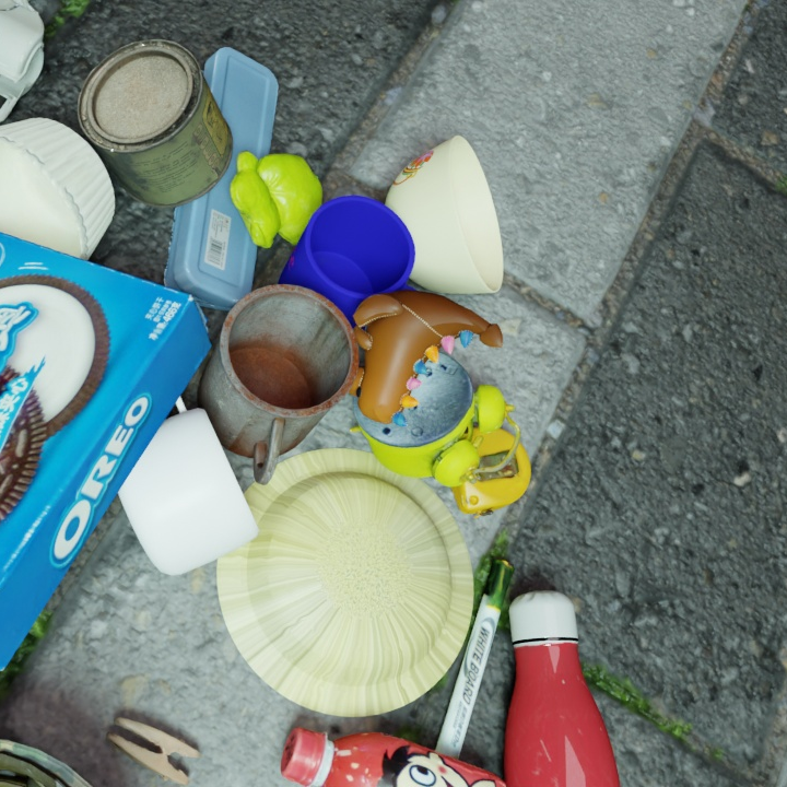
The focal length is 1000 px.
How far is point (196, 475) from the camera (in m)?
0.602
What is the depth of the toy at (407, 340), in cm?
65.0
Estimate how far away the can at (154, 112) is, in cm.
70.0
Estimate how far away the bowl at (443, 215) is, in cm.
75.5
